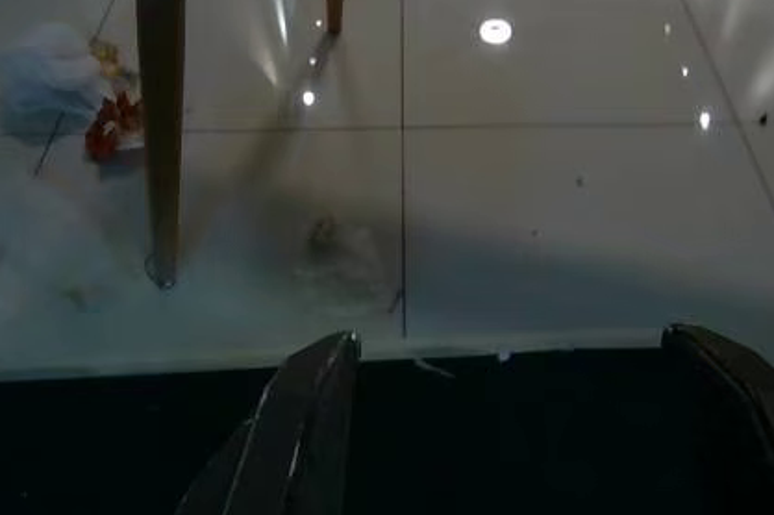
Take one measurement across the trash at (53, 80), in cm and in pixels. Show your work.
Real span ≈ 14.1 cm
Opposite edges: (52, 113), (55, 22)
Span in the image = √((55 - 52)² + (113 - 22)²) = 91 px
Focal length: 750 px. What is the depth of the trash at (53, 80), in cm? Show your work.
Depth = focal length · real span / span in the image = 750 · 14.1 / 91 = 116.2 cm
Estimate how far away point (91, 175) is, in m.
1.057
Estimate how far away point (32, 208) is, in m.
1.012
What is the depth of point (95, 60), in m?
1.165
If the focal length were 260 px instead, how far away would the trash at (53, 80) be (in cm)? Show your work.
Depth = focal length · real span / span in the image = 260 · 14.1 / 91 = 40.3 cm
